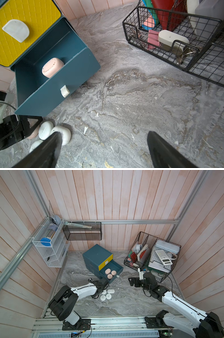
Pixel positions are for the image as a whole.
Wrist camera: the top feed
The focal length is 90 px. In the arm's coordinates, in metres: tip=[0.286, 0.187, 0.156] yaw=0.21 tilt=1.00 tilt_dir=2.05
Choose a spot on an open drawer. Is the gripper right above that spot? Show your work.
Open drawer: at (45, 93)
Where the gripper would land: (130, 136)
Error right in the picture ≈ -0.137 m
Error up in the picture ≈ 0.069 m
Picture right, in the arm's axes = (cos(yaw), sin(yaw)) = (cos(0.21), sin(0.21)) = (0.978, 0.208)
Picture up, in the arm's axes = (-sin(yaw), cos(yaw)) = (-0.208, 0.978)
Move = error right × picture right + error up × picture up = -0.137 × (0.978, 0.208) + 0.069 × (-0.208, 0.978) = (-0.148, 0.039) m
Goal = tip + move = (0.286, 0.187) + (-0.148, 0.039) = (0.138, 0.226) m
Length of the move = √((-0.148)² + 0.039²) = 0.153 m
Lined up (within 0.02 m)? 0.153 ≥ 0.02, so no
